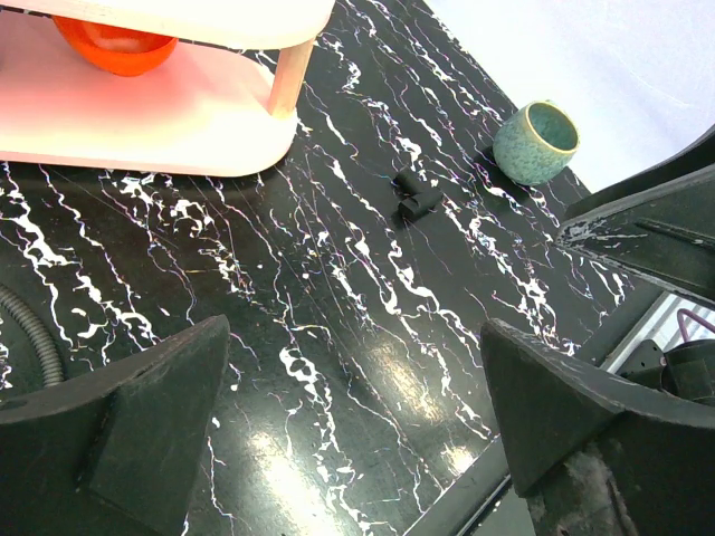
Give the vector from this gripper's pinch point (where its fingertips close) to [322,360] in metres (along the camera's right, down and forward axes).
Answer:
(-0.035, 0.068, 0.284)

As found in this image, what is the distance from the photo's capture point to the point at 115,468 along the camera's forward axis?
0.268ft

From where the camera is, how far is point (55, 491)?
66 millimetres

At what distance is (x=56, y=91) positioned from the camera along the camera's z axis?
0.42 metres

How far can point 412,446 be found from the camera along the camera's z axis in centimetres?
42.7

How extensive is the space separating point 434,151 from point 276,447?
0.44m

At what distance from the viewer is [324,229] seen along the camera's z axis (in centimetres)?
49.9

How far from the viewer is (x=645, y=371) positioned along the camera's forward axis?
520 mm

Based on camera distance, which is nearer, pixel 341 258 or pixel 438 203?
pixel 341 258

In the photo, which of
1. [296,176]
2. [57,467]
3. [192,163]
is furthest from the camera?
[296,176]

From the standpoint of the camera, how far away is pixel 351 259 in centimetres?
49.5

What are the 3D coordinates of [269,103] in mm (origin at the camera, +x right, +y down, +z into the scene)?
(-103, -195, 500)

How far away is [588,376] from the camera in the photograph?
0.10m

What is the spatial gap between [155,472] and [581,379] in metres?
0.10

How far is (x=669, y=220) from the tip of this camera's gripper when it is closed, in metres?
0.15

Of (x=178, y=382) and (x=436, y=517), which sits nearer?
(x=178, y=382)

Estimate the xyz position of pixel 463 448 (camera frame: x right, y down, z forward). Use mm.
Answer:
(107, 181, 444)

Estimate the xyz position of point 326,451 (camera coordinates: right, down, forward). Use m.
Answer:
(-0.030, 0.164, 0.397)

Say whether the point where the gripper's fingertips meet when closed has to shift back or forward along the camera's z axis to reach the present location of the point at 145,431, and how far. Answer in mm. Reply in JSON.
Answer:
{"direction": "back", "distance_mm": 57}

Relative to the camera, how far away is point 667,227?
18.8 centimetres

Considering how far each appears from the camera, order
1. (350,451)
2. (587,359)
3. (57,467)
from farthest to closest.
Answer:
(587,359) > (350,451) > (57,467)

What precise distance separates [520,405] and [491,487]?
1.281 ft

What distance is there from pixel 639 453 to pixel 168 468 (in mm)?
99

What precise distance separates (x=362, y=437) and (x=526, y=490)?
32.2cm

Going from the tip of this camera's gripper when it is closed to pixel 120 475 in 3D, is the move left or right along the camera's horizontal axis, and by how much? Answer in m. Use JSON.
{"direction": "left", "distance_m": 0.044}

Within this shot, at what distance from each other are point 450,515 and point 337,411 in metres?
0.15

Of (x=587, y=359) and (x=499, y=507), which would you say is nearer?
(x=499, y=507)
